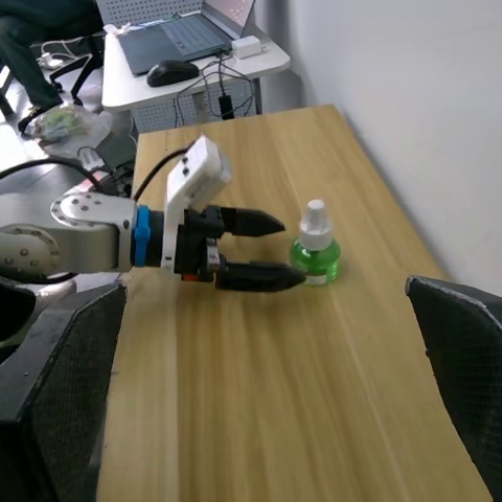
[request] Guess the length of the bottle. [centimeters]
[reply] approximately 6.7 cm
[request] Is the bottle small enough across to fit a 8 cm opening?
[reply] yes
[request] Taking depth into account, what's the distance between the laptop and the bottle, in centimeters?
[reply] approximately 75.7 cm
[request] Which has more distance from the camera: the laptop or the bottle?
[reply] the laptop
